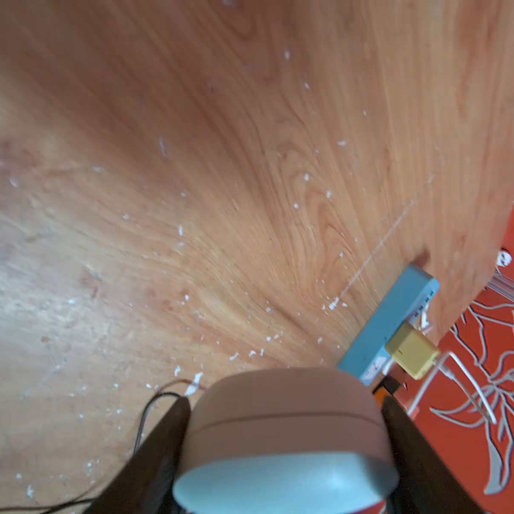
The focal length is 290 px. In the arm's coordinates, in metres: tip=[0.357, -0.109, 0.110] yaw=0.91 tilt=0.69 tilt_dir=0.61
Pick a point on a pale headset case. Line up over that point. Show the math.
Pale headset case: pixel (287, 427)
Where the gripper would land: (284, 411)
Gap right in the picture ≈ -0.008 m
Gap up in the picture ≈ 0.025 m (as if seen from straight overhead; perspective puts the point's pixel below the landing spot)
Picture right, in the arm's axes = (cos(yaw), sin(yaw)) = (cos(0.91), sin(0.91)) = (0.614, 0.790)
Picture up, in the arm's axes = (-sin(yaw), cos(yaw)) = (-0.790, 0.614)
Move = gap right × picture right + gap up × picture up = -0.008 × (0.614, 0.790) + 0.025 × (-0.790, 0.614) = (-0.025, 0.009) m
New position = tip + move = (0.357, -0.109) + (-0.025, 0.009) = (0.332, -0.100) m
Distance to move = √((-0.025)² + 0.009²) = 0.027 m
Lined up before the move (within 0.02 m)? 0.027 ≥ 0.02, so no
